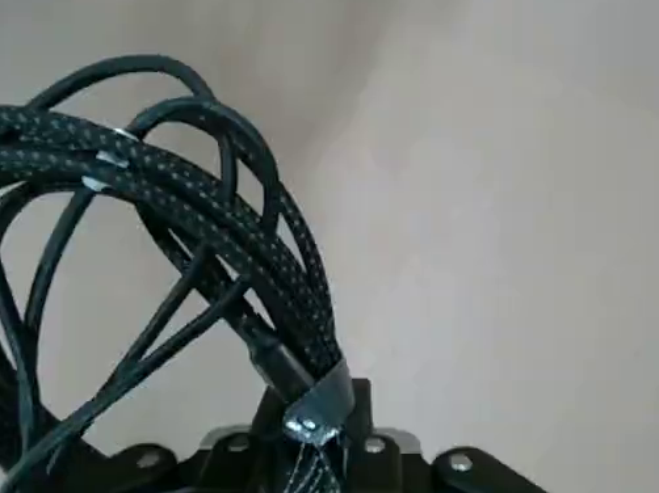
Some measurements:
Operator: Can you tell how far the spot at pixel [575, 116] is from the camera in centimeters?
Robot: 34
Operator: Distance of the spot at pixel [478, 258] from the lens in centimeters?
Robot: 39
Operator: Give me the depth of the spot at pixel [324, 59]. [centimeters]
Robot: 36
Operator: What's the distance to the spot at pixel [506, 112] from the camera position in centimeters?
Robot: 35
